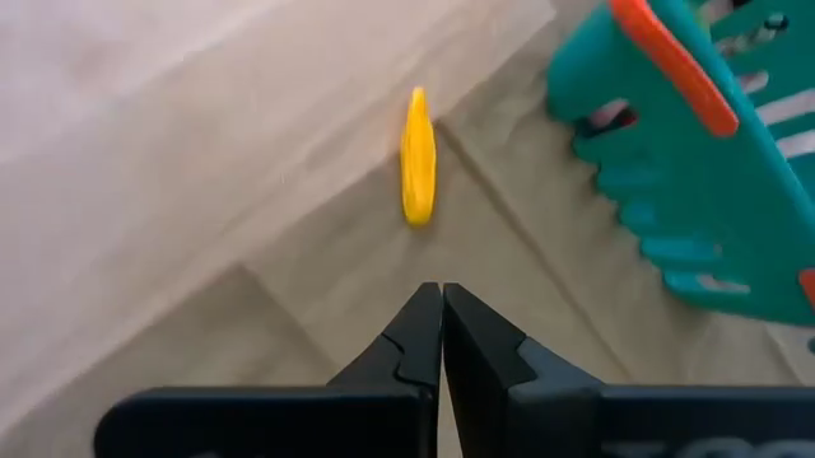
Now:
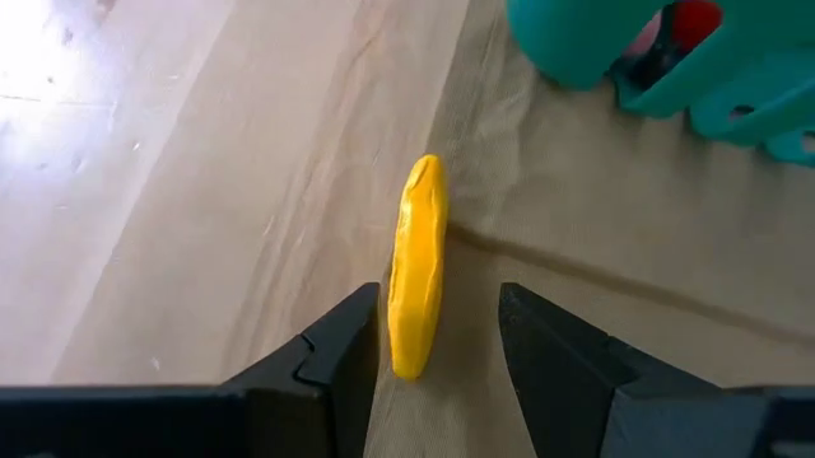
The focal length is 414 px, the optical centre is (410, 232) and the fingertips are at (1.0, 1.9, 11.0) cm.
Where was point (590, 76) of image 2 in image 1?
[569, 117]
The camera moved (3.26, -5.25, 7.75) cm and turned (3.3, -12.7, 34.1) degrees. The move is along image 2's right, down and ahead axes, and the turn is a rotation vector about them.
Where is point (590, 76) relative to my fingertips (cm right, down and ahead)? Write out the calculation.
Match in image 1: (569, 117)
Lens distortion: small
With the camera's turn undone = (569, 117) rotated by (-3.3, 12.7, -34.1) degrees = (578, 30)
Shift in y = 30 - 76 = -46 px
Pixels from centre = 30 - 232 = -202 px
Depth = (focal length * move down - pixels from centre * move ahead) / shift = (414 * (-5.25) - (-202) * 7.75) / (-46) = (-2173.5 - (-1565.5)) / (-46) = -608 / (-46) = 13.2 cm
Right of the camera = (x - centre x) * depth / focal length = (590 - 410) * 13.2 / 414 = 5.7 cm
Down from the camera = (y - centre y) * depth / focal length = (76 - 232) * 13.2 / 414 = -5.0 cm
Offset = (right, down, depth) - fingertips = (5.7, -5.0, 13.2) - (1.0, 1.9, 11.0) = (4.7, -6.9, 2.2) cm
Between the fingers? no
